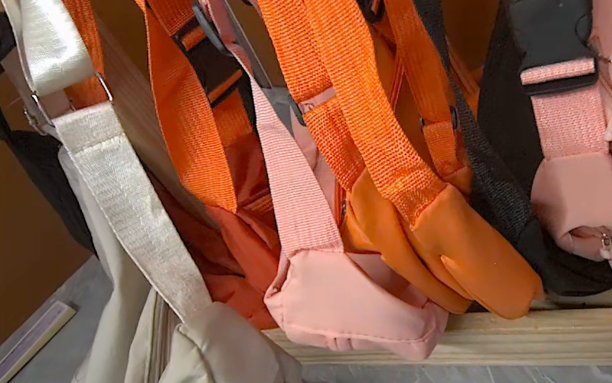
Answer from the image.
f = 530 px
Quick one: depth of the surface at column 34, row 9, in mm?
321 mm.
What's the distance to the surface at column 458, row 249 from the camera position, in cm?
26.1 cm.
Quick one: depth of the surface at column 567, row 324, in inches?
13.8 in.
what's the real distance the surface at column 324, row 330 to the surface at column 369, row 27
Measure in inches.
6.9 in.
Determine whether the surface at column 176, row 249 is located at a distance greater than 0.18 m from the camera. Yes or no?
Yes.
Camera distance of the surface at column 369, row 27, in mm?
242 mm.
